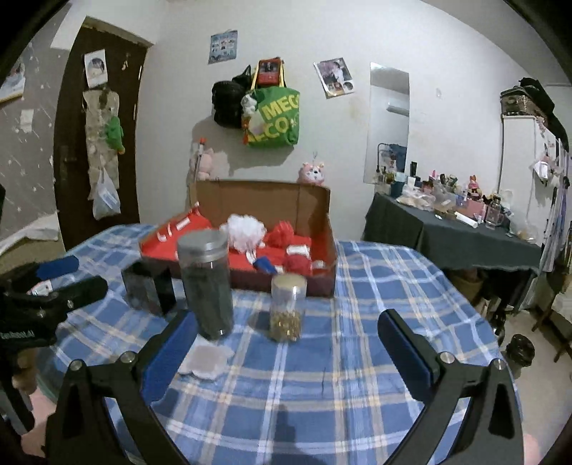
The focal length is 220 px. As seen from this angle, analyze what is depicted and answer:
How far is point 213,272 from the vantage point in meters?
0.212

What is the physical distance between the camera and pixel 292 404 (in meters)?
0.173

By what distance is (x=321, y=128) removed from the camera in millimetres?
1212

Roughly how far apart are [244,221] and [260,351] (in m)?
0.277

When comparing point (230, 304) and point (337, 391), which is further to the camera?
point (230, 304)

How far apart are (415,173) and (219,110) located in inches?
51.61

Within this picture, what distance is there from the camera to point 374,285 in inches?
14.80

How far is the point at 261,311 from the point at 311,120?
1.273 m

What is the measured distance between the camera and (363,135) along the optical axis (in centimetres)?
120.4

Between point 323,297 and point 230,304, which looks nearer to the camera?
point 230,304

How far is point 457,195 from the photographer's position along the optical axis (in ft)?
3.441

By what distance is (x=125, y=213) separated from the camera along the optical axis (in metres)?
1.358

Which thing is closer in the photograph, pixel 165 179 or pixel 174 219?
pixel 174 219

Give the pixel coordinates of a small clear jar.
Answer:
(288, 308)

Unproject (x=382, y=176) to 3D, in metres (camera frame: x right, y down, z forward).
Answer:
(0.625, -0.471, 1.281)

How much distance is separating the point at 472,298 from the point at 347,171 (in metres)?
1.214

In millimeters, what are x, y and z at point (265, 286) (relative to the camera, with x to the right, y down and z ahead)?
(-33, 59, 337)

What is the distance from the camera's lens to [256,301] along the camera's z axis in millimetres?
315
